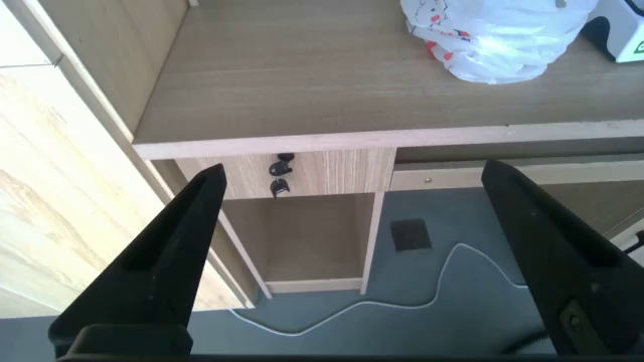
What distance is the spot at pixel (501, 266) from the camera at (cm)? Return JSON.
=> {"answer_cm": 108}
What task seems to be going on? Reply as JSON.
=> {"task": "unclear; the open gripper is facing the desk and its drawer, possibly about to interact with it"}
What distance is the spot at pixel (467, 295) from the camera at (cm)? Return JSON.
=> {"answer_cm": 103}
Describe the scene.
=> A robot gripper with two black fingers is in front of a wooden desk. Various items, including a white plastic bag, rest on the desktop, and below it are a drawer and an open cubby. A white cable runs across the grey floor.
The spot at pixel (523, 303) and the white plastic shopping bag seen at (494, 37): which one is nearer to the camera? Return JSON.
=> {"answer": "white plastic shopping bag seen at (494, 37)"}
When you look at this photo, can you tell me which of the two, the spot at pixel (48, 70) or the spot at pixel (526, 335), is positioned farther away from the camera that took it? Return JSON.
=> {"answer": "spot at pixel (526, 335)"}
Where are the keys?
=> The keys are hanging from the lock on the front of the small drawer.
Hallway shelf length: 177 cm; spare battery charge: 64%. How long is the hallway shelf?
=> The hallway shelf is 177 cm long.
